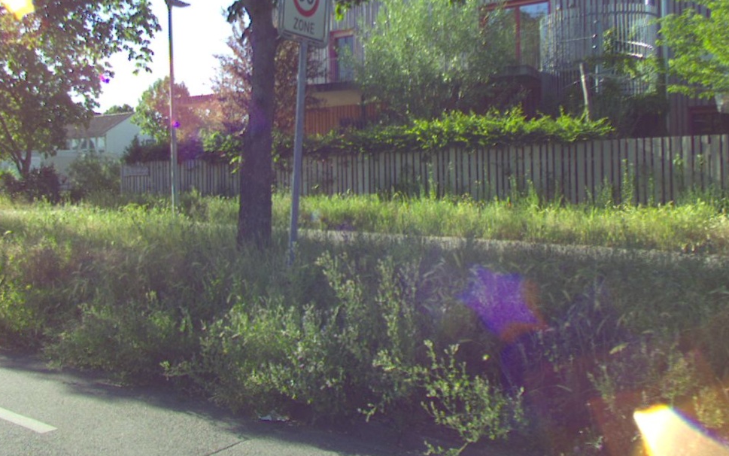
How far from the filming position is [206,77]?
72.1ft

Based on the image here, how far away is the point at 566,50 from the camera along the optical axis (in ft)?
73.9

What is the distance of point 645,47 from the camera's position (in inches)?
849

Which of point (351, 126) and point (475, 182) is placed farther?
point (351, 126)

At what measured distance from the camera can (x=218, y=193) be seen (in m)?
21.3

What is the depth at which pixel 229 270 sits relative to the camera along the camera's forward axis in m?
6.89

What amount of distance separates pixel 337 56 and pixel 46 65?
1441 centimetres

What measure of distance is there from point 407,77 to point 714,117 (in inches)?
325

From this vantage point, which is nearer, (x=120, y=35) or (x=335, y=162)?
(x=120, y=35)

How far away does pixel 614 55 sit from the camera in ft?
63.4

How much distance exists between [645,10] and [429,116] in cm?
613

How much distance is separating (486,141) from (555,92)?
435 cm

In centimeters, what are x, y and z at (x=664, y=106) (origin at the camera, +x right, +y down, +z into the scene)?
(733, -298, 1986)

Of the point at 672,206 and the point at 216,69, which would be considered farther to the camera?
the point at 216,69

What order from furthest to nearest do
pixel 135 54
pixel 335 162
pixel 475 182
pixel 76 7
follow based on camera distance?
pixel 335 162 → pixel 475 182 → pixel 135 54 → pixel 76 7

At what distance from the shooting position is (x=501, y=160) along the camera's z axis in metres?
16.9

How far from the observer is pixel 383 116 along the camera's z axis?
2182cm

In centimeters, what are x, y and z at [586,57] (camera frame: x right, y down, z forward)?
(547, -418, 1958)

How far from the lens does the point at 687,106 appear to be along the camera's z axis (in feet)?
70.4

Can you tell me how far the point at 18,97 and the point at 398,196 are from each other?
61.0ft

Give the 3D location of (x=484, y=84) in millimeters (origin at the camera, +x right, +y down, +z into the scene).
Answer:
(2918, -3486, 19132)

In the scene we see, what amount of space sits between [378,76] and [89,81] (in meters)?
14.0

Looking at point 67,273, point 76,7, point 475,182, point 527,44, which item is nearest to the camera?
point 67,273
